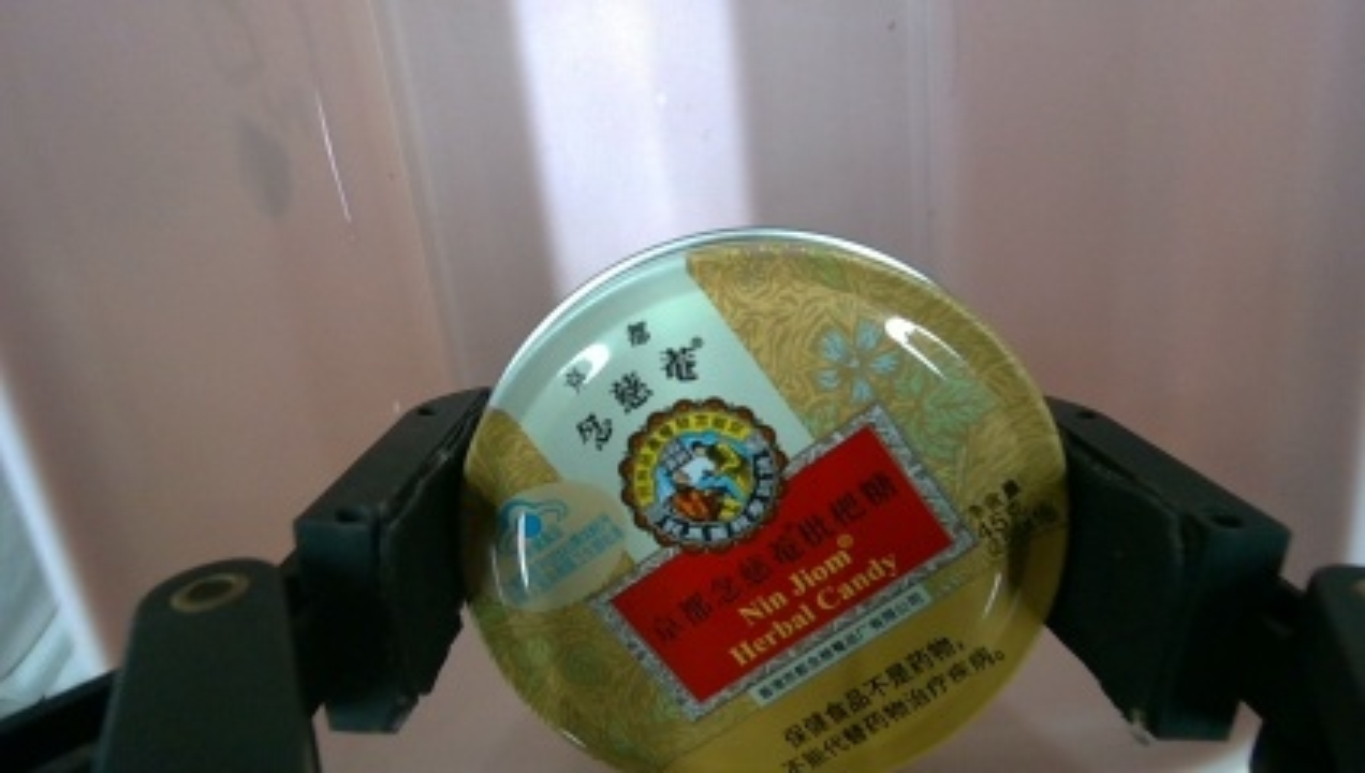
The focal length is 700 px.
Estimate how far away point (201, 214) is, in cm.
19.4
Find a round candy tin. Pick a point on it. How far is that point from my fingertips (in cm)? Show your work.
Where the fingertips would meet: at (736, 426), depth ~ 11.2 cm
Round candy tin: at (767, 497), depth ~ 7.3 cm
Ahead = object depth - fingertip depth = 7.3 - 11.2 = -3.9 cm
Right of the fingertips ~ 0.0 cm
Down from the fingertips ~ 0.5 cm
Distance = sqrt(ahead**2 + right**2 + down**2) = sqrt((-3.9)**2 + 0.0**2 + 0.5**2) = 3.9 cm
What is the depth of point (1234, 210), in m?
0.197
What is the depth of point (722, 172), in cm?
19.2
